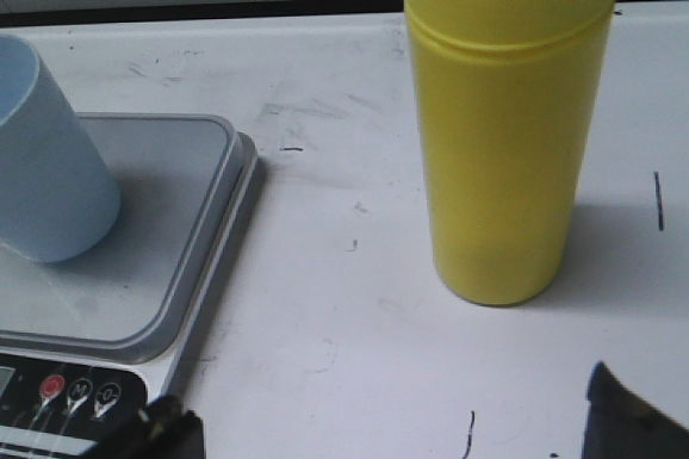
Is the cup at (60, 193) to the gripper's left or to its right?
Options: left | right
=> left
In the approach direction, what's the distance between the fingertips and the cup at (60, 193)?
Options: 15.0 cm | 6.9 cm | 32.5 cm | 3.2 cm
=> 15.0 cm
